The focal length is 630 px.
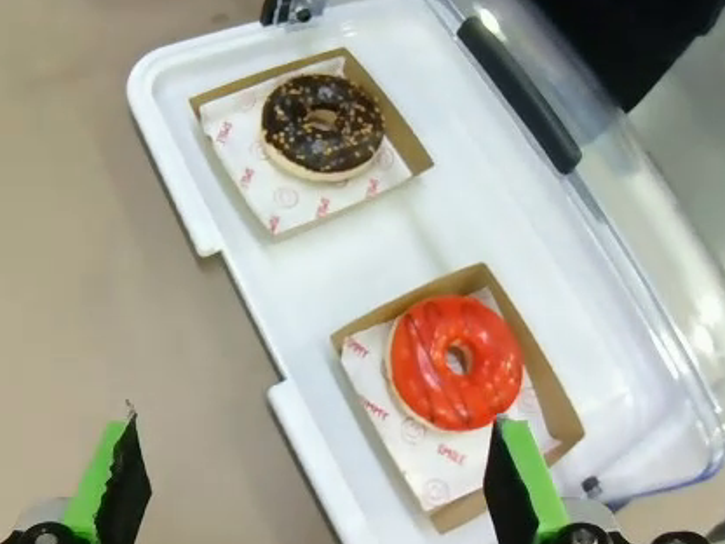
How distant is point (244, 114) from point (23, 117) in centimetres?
17.9

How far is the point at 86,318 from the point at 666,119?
82.08 inches

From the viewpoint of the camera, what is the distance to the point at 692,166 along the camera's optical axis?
191.2 cm

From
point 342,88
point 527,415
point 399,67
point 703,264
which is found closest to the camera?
point 703,264

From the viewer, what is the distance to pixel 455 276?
434 mm

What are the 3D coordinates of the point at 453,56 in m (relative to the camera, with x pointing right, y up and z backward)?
(0.087, 0.199, -0.559)

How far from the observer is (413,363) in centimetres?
40.0

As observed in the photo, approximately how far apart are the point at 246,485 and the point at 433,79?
37.3 centimetres

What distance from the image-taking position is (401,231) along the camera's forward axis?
0.474 meters

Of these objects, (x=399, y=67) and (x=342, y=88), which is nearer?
(x=342, y=88)

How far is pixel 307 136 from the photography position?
450 millimetres

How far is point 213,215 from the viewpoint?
43.2cm

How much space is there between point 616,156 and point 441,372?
6.76 inches

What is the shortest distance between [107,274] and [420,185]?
9.75 inches

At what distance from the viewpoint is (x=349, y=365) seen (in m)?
0.412

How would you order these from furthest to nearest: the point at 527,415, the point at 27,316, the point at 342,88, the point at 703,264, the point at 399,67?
the point at 399,67, the point at 342,88, the point at 527,415, the point at 27,316, the point at 703,264

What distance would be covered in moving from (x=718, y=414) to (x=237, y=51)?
427 mm

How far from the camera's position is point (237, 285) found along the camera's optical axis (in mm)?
429

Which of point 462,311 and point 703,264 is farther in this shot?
point 462,311

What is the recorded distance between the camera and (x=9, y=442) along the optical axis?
0.348 m

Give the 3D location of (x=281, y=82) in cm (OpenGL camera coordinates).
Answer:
(-6.3, 15.0, -48.1)

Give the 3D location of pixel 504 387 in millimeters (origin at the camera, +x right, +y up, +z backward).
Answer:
(95, -76, -407)

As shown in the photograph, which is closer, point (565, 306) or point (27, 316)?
point (27, 316)
